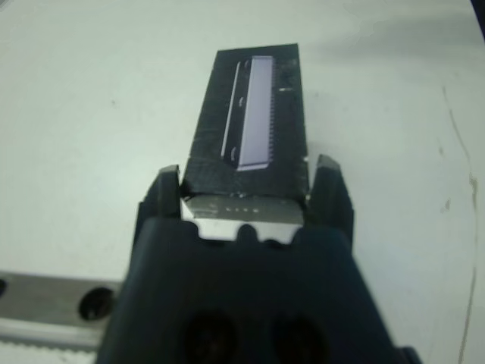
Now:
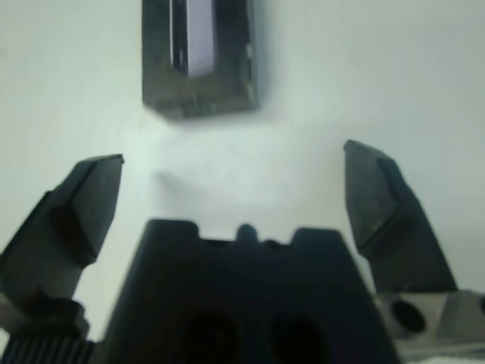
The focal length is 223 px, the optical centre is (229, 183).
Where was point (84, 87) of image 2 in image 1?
[161, 154]
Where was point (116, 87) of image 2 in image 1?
[182, 161]
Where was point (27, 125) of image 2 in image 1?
[111, 165]
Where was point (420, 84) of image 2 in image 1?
[368, 214]
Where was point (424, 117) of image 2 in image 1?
[368, 234]
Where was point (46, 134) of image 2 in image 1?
[123, 175]
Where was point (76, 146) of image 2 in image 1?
[141, 189]
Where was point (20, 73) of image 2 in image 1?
[119, 131]
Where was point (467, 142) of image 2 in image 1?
[393, 257]
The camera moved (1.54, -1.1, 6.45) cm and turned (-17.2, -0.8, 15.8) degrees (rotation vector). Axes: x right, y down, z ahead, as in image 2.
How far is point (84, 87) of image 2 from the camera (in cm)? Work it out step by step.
Same point in image 1: (161, 154)
Lens distortion: small
Without the rotation = (161, 154) rotated by (17.2, 0.8, -15.8) degrees = (144, 104)
Disparity in x = 144 - 84 = 60 px
Pixels from centre = 144 - 229 = -85 px
Depth = (focal length * move right - pixels from centre * move ahead) / disparity = (223 * 1.54 - (-85) * 6.45) / 60 = (343.42 - (-548.25)) / 60 = 891.67 / 60 = 14.9 cm
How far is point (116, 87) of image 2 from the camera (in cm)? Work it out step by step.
Same point in image 1: (182, 161)
Lens distortion: small
Without the rotation = (182, 161) rotated by (17.2, 0.8, -15.8) degrees = (168, 105)
Disparity in x = 168 - 116 = 52 px
Pixels from centre = 168 - 229 = -61 px
Depth = (focal length * move right - pixels from centre * move ahead) / disparity = (223 * 1.54 - (-61) * 6.45) / 52 = (343.42 - (-393.45)) / 52 = 736.87 / 52 = 14.2 cm
